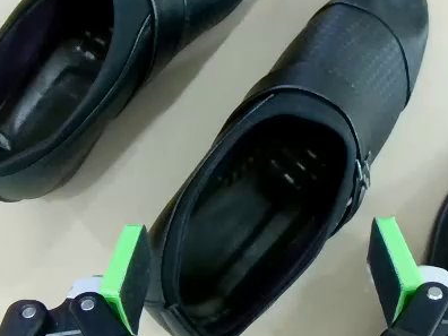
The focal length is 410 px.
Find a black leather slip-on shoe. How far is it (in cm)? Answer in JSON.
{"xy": [209, 230], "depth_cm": 17.6}
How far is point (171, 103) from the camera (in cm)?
25.9
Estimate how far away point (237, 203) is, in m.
0.18
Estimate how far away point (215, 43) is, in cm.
26.9
